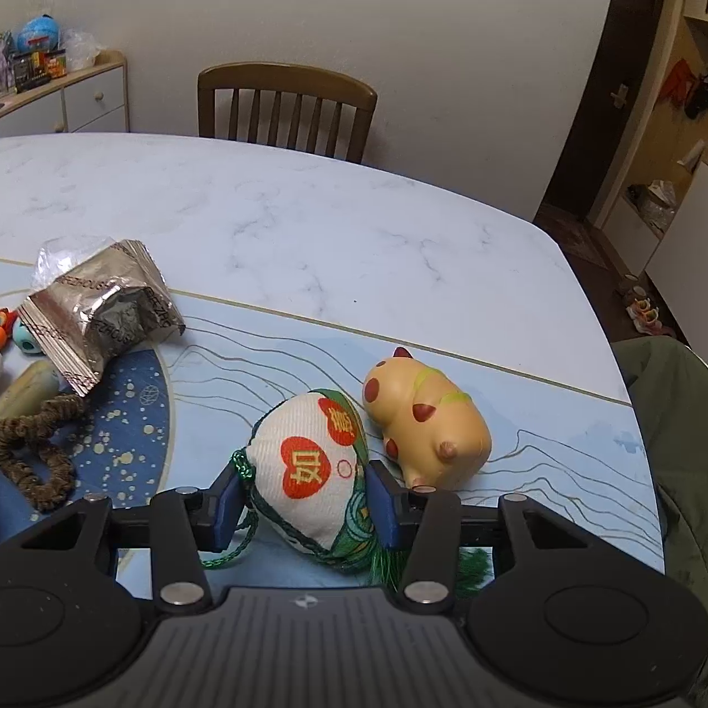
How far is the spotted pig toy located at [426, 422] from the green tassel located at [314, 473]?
approx 6.6 centimetres
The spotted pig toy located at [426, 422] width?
Just about 4.7 centimetres.
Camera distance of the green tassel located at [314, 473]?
13.0 centimetres from the camera.
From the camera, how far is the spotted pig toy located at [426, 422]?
Close to 17.4 centimetres.
